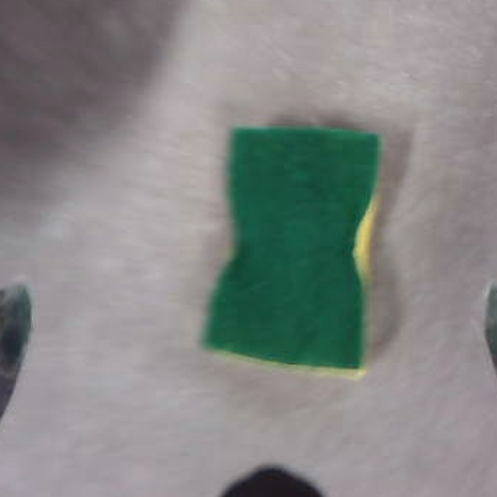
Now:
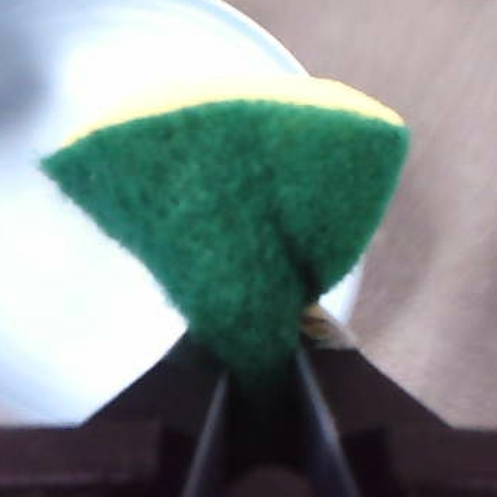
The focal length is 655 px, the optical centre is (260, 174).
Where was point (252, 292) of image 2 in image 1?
moved
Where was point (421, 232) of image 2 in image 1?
[163, 7]
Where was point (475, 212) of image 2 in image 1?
out of view
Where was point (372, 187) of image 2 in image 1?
moved
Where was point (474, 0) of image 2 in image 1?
out of view
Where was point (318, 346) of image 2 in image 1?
on the gripper
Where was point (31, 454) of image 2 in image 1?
on the gripper
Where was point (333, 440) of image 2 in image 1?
on the gripper
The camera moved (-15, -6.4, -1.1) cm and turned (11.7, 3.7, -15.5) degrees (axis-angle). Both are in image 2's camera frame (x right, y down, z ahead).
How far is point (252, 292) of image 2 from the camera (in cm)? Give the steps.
Same point in image 1: it moved, so can't triangulate
Depth ≈ 9.8 cm
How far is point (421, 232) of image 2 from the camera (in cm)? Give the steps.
Same point in image 1: (163, 7)
Lens distortion: small
Without the rotation = (163, 7) rotated by (-11.7, -3.7, 15.5) degrees = (153, 117)
Disparity in x = 153 - 421 = -268 px
Pixels from centre = 153 - 260 = -107 px
Depth = (focal length × move right - pixels from centre × move ahead) / disparity = (655 × (-15) - (-107) × (-1.1)) / (-268) = (-9825 - 117.7) / (-268) = -9942.7 / (-268) = 37.1 cm
